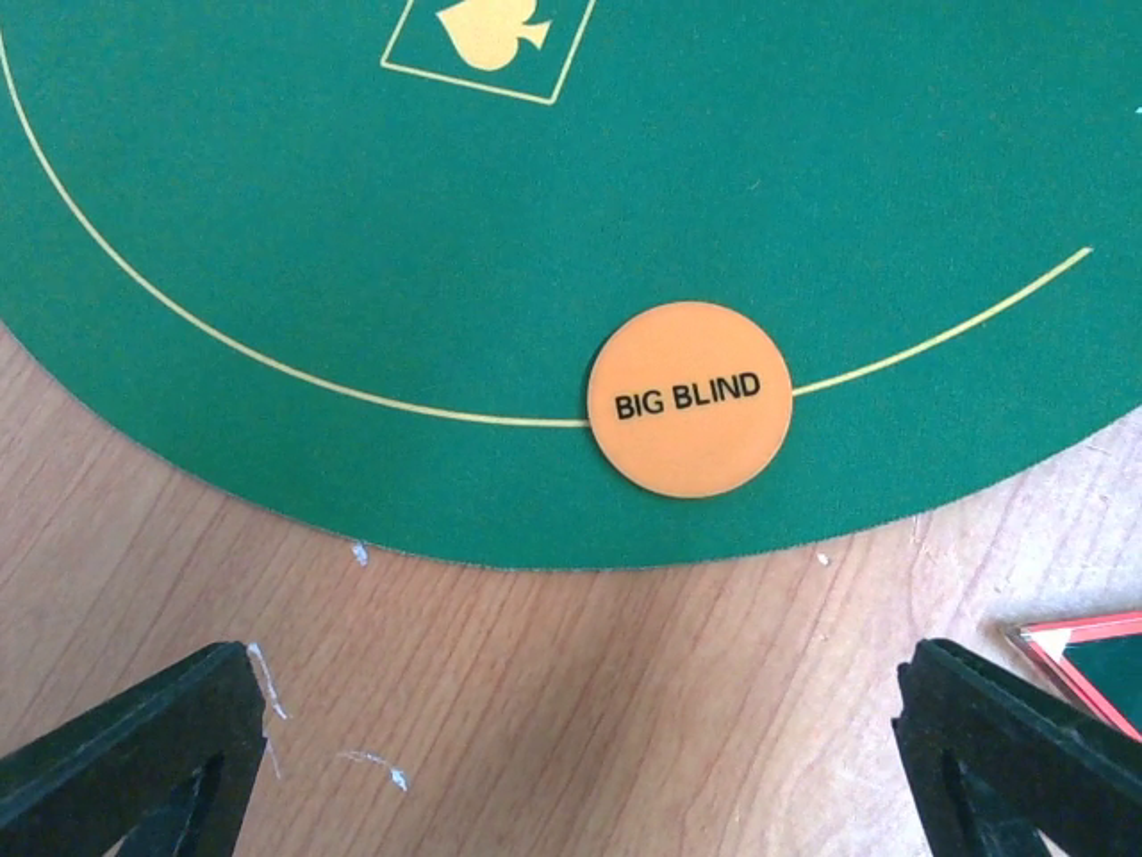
### From where this photo was taken, how far away is the orange chip? In cm, please.
16.9 cm

### What's the orange chip's width? In cm, please.
4.8 cm

